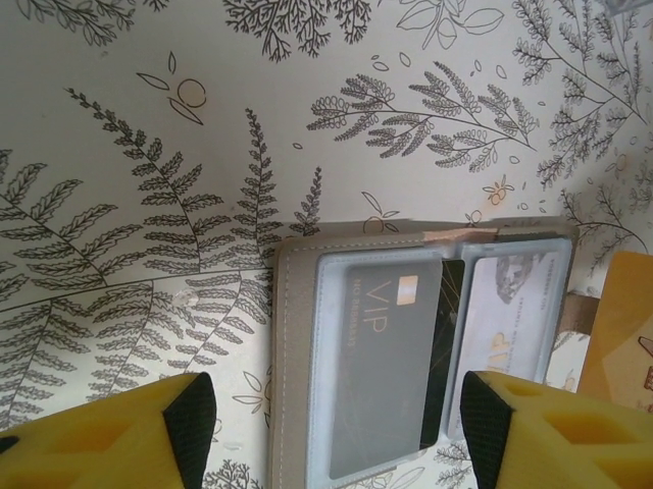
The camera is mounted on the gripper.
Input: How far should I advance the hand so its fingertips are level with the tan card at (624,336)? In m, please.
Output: 0.070 m along the approach axis.
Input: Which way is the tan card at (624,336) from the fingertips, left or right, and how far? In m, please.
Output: About 0.128 m right, I think.
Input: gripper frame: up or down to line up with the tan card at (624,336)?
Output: In the tool frame, pointing straight at the tan card at (624,336) requires the gripper to move down.
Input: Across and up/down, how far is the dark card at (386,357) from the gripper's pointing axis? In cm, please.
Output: It's 1.9 cm right and 3.2 cm down in the gripper's frame.
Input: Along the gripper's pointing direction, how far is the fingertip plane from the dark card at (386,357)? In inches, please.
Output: The dark card at (386,357) is 1.9 in ahead.
